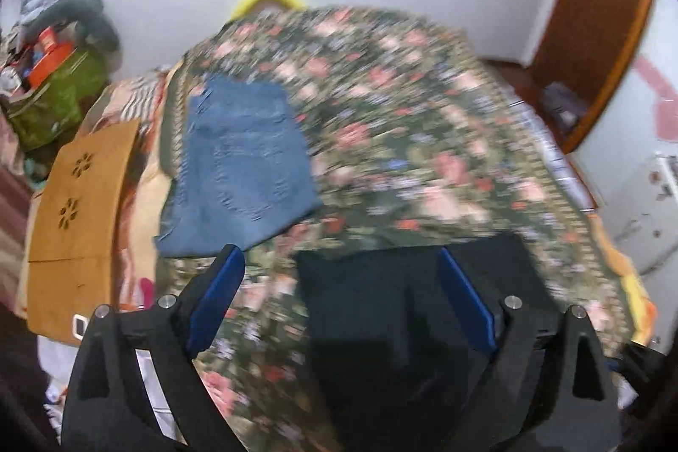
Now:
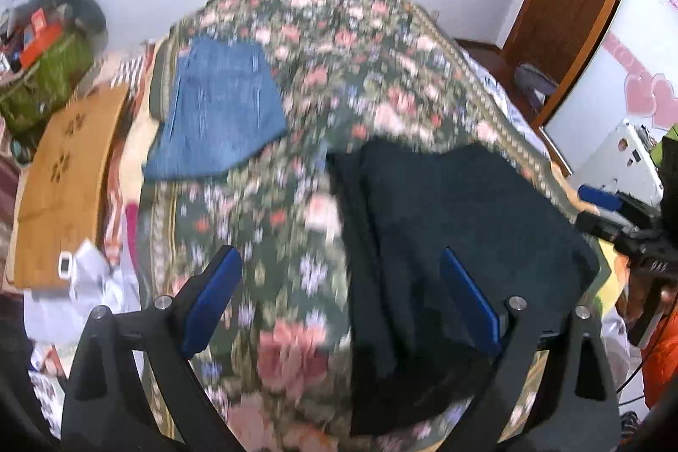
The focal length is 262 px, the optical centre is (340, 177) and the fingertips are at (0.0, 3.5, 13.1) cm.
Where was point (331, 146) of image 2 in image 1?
[378, 243]
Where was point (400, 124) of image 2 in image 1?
[451, 208]
